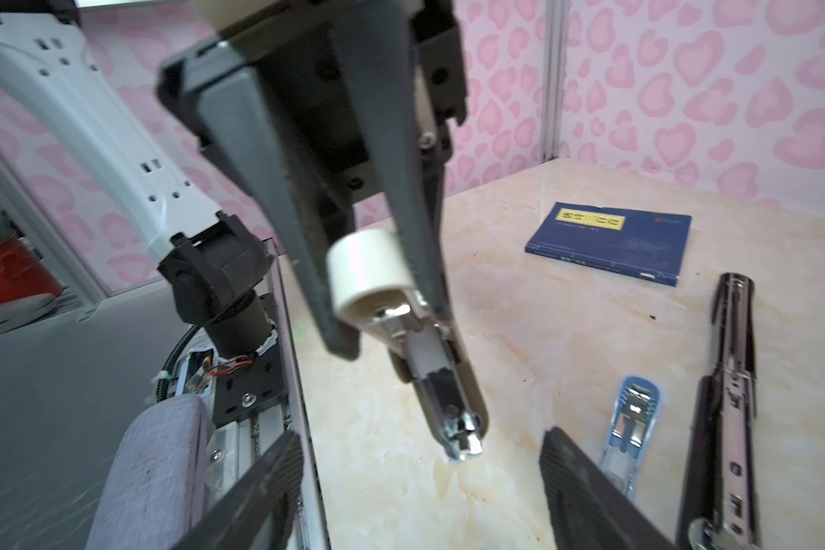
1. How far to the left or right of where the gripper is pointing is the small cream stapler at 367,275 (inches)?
0.4 inches to the left.
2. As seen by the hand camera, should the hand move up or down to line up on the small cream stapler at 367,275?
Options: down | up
up
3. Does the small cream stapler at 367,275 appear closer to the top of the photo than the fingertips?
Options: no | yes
yes
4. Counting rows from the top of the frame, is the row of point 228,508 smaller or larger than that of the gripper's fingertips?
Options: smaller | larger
larger
